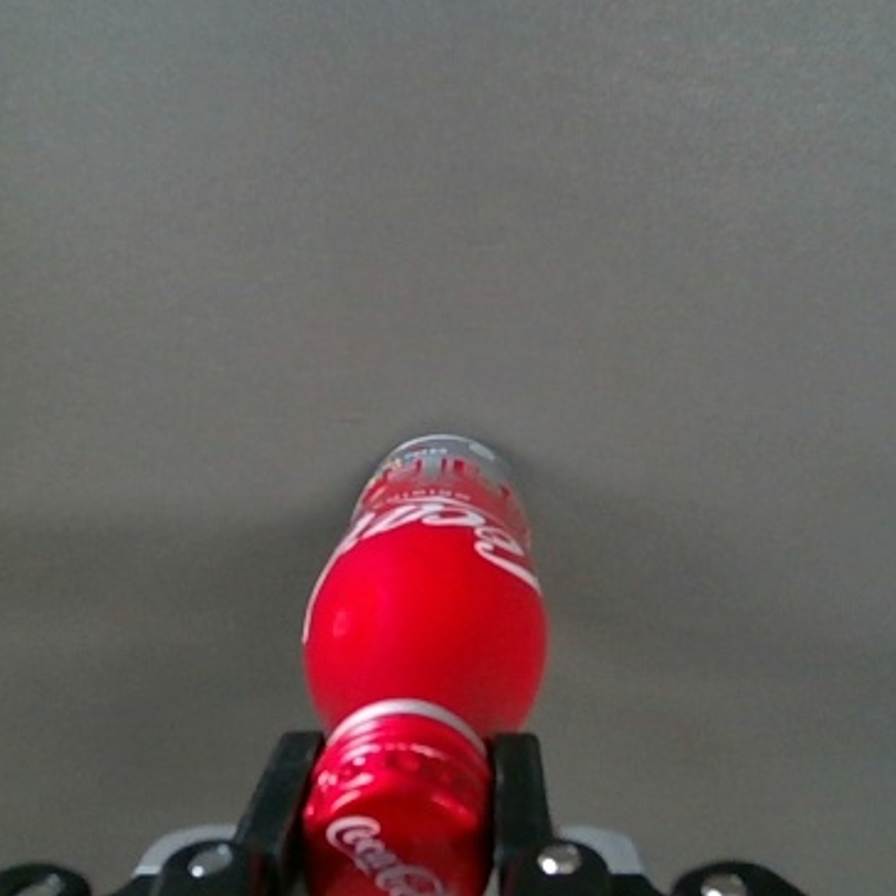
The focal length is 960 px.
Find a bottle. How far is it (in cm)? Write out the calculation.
Location: (425, 633)
Opposite edges: (309, 689), (536, 689)
Size in the image = 536 - 309 = 227 px
True size ≈ 4.1 cm
Depth = focal length * true size / size in the image = 960 * 4.1 / 227 = 17.3 cm
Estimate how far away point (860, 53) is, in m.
0.27
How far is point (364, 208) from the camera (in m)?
0.28
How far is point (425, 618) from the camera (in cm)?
16.8
